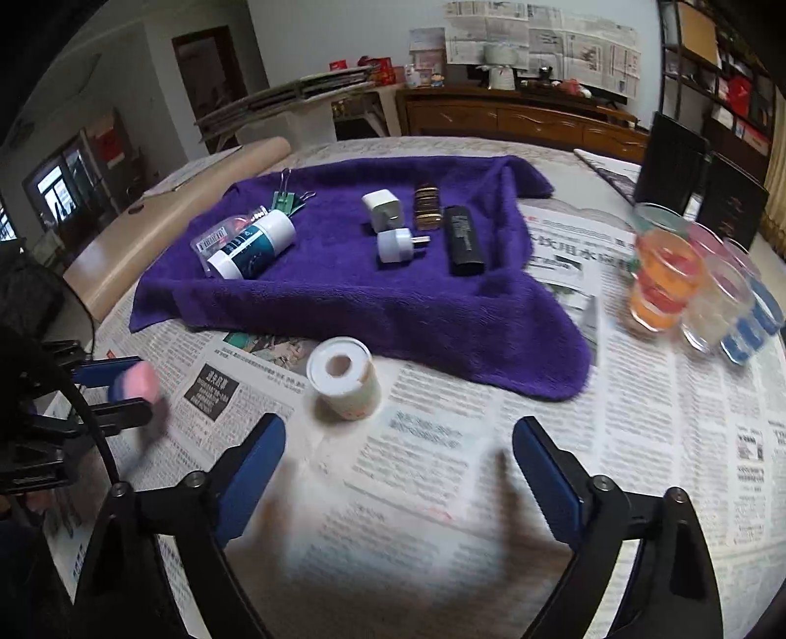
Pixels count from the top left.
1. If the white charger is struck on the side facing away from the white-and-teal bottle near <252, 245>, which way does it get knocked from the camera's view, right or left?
left
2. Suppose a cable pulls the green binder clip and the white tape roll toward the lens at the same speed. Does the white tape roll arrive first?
yes
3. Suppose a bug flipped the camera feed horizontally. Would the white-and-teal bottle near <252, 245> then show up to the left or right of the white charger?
right
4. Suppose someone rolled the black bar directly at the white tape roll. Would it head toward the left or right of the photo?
left
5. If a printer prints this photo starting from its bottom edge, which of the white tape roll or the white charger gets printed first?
the white tape roll
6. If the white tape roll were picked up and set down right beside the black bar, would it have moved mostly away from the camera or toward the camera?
away from the camera
